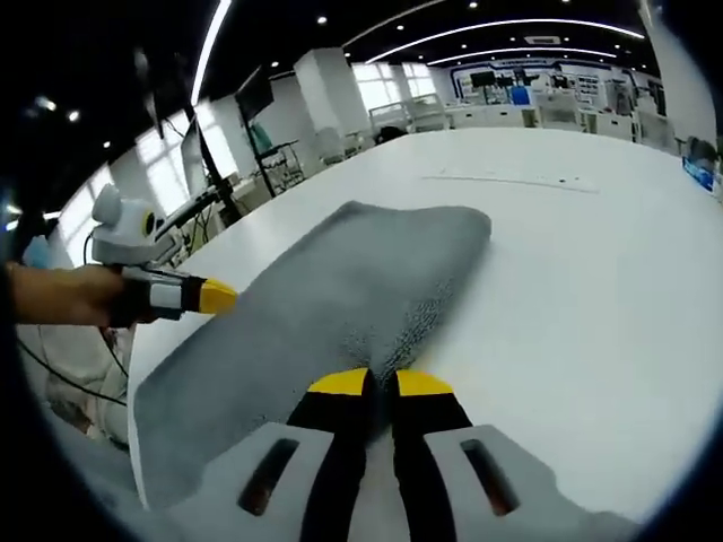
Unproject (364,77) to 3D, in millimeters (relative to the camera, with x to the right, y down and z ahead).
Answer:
(-226, -4512, 4493)

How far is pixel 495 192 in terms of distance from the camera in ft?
0.871

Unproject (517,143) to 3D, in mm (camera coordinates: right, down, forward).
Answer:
(346, -288, 445)

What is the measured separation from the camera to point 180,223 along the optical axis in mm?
521

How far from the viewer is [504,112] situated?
179.9cm

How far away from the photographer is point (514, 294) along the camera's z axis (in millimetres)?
139

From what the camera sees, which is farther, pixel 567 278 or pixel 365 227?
pixel 365 227

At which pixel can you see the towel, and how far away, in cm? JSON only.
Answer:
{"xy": [328, 299], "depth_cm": 16.7}

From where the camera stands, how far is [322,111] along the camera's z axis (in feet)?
12.135

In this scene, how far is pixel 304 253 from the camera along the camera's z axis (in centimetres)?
22.6

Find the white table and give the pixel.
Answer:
(588, 260)

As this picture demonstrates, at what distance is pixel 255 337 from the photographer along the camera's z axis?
15.7cm

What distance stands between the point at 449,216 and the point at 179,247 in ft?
11.807

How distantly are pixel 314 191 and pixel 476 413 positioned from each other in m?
0.540

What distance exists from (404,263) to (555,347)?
4.59 inches

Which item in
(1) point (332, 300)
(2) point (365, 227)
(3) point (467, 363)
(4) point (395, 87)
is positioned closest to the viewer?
(3) point (467, 363)

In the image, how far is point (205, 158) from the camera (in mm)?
621

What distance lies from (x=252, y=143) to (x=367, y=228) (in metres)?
1.800

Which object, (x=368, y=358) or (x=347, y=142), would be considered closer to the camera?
(x=368, y=358)
